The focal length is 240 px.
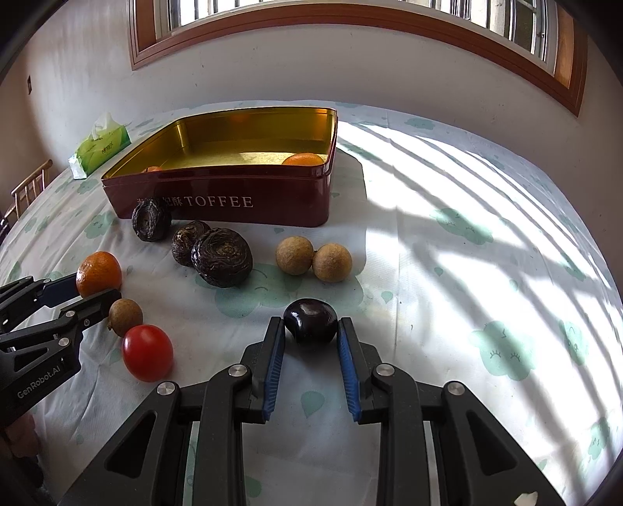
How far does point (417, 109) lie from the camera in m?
0.49

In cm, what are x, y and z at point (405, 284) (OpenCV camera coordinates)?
(6.2, 1.3, 14.8)

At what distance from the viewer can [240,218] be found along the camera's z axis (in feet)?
0.60

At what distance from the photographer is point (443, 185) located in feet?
0.76

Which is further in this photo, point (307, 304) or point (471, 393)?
point (307, 304)

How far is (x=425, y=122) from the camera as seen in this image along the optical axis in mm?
387

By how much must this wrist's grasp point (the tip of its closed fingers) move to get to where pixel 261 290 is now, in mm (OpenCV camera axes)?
(-31, -20, 16)

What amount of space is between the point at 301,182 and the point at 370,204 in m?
0.08

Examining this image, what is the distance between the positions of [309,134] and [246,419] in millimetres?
315

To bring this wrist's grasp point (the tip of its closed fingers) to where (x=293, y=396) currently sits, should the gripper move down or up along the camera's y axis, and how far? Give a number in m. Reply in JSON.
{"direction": "down", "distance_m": 0.028}

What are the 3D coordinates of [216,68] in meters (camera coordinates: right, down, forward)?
(-0.288, -0.605, 0.513)

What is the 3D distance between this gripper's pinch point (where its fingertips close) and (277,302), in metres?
0.03

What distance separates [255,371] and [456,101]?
70.4 centimetres

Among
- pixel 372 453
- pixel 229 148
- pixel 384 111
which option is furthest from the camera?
pixel 384 111

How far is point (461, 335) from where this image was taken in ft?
0.40

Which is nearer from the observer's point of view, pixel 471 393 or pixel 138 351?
pixel 471 393

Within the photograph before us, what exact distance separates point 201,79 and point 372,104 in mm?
547

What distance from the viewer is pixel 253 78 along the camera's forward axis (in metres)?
0.53

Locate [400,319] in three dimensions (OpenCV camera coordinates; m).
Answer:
(0.053, 0.033, 0.132)

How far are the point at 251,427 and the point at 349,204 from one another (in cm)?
18.0

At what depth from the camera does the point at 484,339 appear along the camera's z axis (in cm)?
11.9

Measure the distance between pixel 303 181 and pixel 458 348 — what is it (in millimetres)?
145

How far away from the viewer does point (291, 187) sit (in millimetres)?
157

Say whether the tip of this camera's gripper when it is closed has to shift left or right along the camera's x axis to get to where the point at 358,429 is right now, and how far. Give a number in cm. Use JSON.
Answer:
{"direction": "right", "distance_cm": 2.2}

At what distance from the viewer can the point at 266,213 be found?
0.579 ft

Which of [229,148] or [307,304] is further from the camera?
[229,148]

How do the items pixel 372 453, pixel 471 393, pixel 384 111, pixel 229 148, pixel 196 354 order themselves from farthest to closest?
pixel 384 111
pixel 229 148
pixel 196 354
pixel 372 453
pixel 471 393
